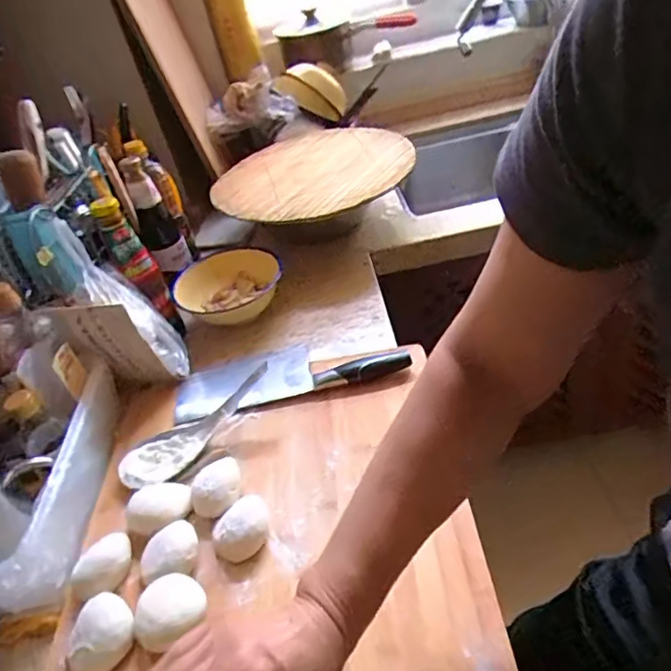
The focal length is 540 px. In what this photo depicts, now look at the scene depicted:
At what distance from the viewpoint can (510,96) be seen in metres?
1.267

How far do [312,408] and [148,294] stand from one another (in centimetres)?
30.5

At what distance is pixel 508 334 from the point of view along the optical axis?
38.1cm

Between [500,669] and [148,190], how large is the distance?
76.3cm

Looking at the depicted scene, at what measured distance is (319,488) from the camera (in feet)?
1.905

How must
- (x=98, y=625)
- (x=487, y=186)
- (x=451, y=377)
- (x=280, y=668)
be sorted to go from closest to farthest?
(x=280, y=668) < (x=451, y=377) < (x=98, y=625) < (x=487, y=186)

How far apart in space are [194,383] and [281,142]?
0.551 meters

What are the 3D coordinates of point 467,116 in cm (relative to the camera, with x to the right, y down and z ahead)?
(30.2, -50.5, 124.9)

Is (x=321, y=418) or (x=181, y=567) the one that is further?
(x=321, y=418)

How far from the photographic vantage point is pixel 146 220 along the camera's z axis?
2.890 feet

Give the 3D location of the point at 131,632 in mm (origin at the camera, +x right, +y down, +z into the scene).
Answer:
(-184, 267, 485)

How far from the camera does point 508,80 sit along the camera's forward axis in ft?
4.080

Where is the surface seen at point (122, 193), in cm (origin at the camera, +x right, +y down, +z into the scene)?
(-32.6, -21.7, 81.3)

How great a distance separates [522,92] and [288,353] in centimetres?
93.3

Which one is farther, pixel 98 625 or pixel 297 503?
pixel 297 503

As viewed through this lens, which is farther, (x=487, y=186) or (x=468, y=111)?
(x=487, y=186)

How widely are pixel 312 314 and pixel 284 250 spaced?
0.556ft

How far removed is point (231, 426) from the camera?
65.8cm

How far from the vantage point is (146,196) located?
83.9 centimetres

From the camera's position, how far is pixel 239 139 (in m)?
1.105

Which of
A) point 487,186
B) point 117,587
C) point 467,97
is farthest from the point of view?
point 487,186

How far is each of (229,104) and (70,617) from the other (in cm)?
90.5

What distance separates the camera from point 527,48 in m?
1.221
